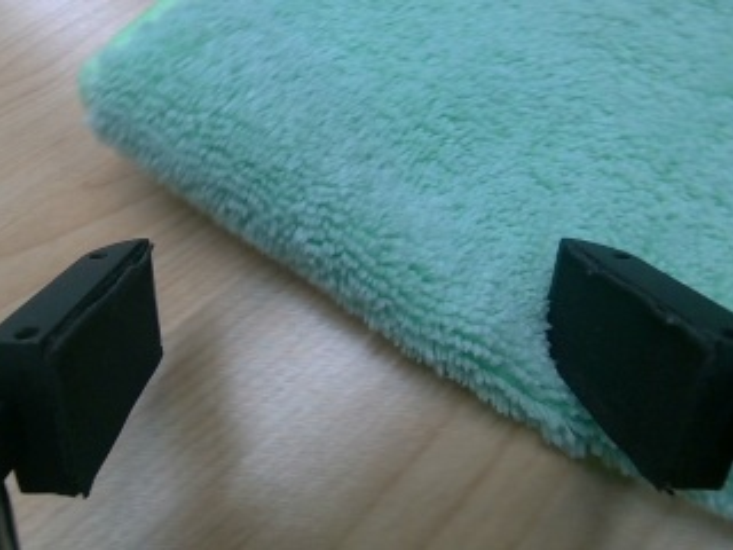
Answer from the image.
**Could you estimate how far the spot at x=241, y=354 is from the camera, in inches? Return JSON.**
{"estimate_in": 4.2}

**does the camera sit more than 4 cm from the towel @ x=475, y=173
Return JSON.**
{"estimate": true}

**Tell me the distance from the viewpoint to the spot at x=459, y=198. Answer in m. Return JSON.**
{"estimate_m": 0.104}

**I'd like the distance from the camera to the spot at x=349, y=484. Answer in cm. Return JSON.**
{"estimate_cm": 9.6}

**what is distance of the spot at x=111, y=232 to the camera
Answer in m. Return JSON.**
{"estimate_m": 0.119}

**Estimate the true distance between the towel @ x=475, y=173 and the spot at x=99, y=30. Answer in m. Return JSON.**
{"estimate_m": 0.127}

